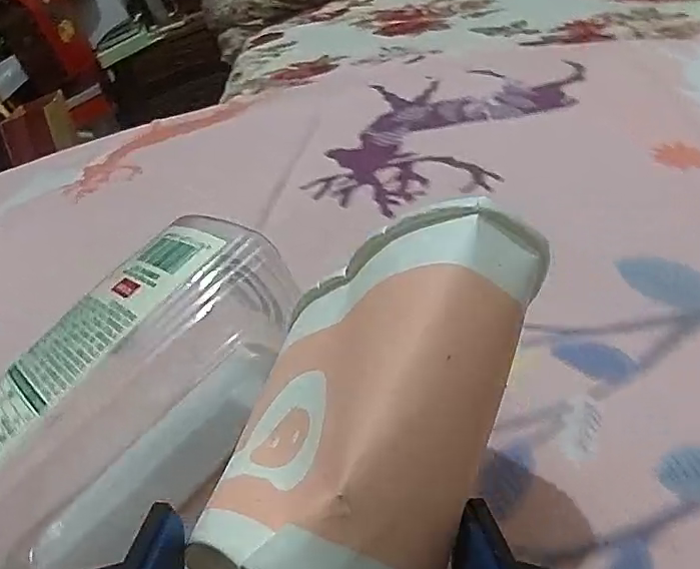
I'd like the distance from the camera to the spot at pixel (415, 154).
35.4 cm
From the camera, how far is the spot at pixel (244, 378)?
17.7 cm
Can you tell how far the spot at pixel (456, 299) is from the camera?
12.1 cm
Tell which is farther away: the spot at pixel (581, 19) or the spot at pixel (436, 224).
the spot at pixel (581, 19)
Depth estimate for the spot at pixel (29, 123), please.
153.1 cm
